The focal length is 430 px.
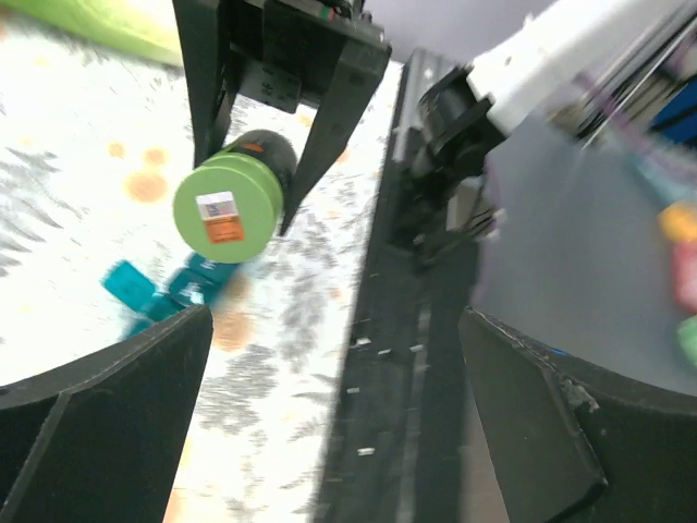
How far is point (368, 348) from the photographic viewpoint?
415 mm

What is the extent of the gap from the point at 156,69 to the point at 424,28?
1.323ft

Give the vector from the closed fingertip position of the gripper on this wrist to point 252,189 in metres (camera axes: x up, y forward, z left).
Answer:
(0.053, 0.048, 0.039)

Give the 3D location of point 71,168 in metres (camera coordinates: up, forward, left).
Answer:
(0.095, 0.413, 0.262)

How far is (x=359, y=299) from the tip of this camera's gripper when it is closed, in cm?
28.9

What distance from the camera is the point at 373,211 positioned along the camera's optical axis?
495 millimetres

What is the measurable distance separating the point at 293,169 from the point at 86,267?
0.23 metres

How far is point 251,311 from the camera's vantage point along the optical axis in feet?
1.30

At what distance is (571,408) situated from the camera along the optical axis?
3.09 inches

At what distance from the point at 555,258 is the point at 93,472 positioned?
574 mm

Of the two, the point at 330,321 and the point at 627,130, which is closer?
the point at 330,321

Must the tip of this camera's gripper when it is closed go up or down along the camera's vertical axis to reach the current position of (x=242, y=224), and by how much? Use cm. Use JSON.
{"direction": "up", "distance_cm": 3.8}

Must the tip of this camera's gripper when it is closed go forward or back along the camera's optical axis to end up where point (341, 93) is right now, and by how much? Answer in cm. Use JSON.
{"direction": "forward", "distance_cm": 5.5}

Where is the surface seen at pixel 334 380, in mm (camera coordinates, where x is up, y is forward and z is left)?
(-105, 388, 5)

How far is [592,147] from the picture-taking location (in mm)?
699

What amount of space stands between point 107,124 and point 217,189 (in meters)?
0.33

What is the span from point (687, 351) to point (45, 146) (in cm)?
77.3

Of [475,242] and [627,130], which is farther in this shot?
[627,130]

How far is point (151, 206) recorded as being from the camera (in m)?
0.42

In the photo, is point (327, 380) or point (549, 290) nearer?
point (327, 380)

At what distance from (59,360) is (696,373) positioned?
2.273 feet

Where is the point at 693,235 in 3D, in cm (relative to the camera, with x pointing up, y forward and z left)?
(4.5, 64.1, -53.7)

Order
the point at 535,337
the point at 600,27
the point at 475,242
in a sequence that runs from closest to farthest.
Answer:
the point at 600,27 → the point at 535,337 → the point at 475,242

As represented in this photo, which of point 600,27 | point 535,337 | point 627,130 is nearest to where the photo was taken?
point 600,27

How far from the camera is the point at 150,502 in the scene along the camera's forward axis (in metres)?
0.10

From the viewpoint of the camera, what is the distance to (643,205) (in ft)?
2.17

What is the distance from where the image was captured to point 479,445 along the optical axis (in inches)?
15.67
